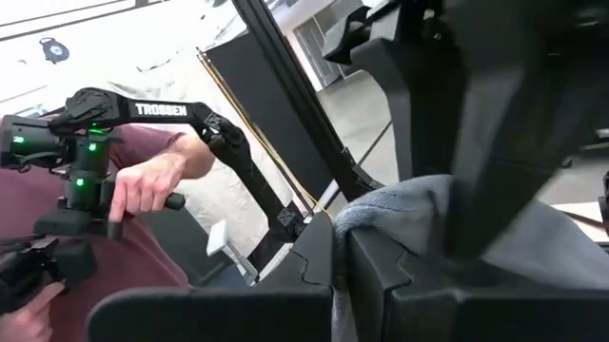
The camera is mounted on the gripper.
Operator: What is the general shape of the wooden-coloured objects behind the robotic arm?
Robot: They are long, thin and rod-like.
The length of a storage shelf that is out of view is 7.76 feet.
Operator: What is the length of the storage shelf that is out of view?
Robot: The storage shelf is 7.76 feet long.
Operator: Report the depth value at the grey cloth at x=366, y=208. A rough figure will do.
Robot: 9 cm
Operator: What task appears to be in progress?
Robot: A person appears to be operating robotic arms to handle a piece of cloth.
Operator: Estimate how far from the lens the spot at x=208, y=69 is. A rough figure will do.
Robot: 256 cm
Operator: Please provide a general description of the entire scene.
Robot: The photo shows an indoor workspace viewed at a tilt, with dark gripper jaws in the foreground beside a greyish-blue cloth. On the left, a person in a dark reddish shirt has their hands on black robotic equipment with small green lights. A black robotic arm bearing white lettering extends toward the centre, in front of a pale crumpled surface.
